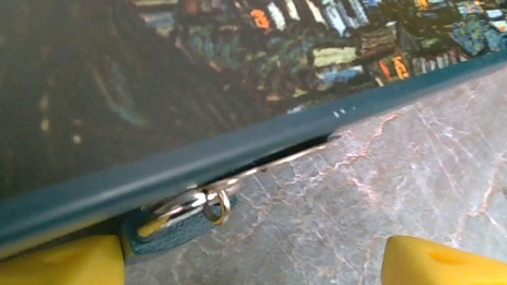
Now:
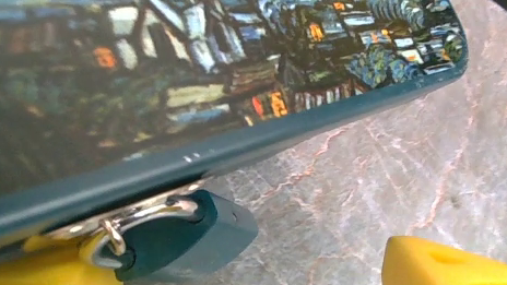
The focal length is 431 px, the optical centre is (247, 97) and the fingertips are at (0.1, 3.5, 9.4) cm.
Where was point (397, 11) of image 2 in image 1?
out of view
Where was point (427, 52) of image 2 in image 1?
out of view
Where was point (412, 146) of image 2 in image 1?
[463, 136]
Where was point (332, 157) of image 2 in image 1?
[386, 141]
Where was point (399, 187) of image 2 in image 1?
[451, 175]
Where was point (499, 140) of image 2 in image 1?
out of view
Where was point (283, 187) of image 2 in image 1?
[340, 166]
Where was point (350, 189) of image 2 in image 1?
[404, 173]
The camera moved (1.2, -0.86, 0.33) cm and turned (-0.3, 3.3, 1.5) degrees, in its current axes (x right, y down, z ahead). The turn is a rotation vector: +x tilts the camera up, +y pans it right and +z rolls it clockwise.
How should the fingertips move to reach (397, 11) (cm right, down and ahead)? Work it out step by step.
In image 1: out of view, so can't triangulate
Estimated depth ≈ 8.8 cm
Right of the camera = (x - centre x) · depth / focal length = (397 - 247) · 8.8 / 431 = 3.1 cm
Down from the camera = (y - centre y) · depth / focal length = (11 - 97) · 8.8 / 431 = -1.8 cm
Offset = (right, down, depth) - fingertips = (3.1, -1.8, 8.8) - (0.1, 3.5, 9.4) = (3.0, -5.3, -0.6) cm
Is that point where the fingertips would close? no
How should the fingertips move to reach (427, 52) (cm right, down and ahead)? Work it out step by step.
In image 1: out of view, so can't triangulate
Estimated depth ≈ 8.7 cm
Right of the camera = (x - centre x) · depth / focal length = (427 - 247) · 8.7 / 431 = 3.6 cm
Down from the camera = (y - centre y) · depth / focal length = (52 - 97) · 8.7 / 431 = -0.9 cm
Offset = (right, down, depth) - fingertips = (3.6, -0.9, 8.7) - (0.1, 3.5, 9.4) = (3.5, -4.4, -0.7) cm
Is that point where the fingertips would close? no
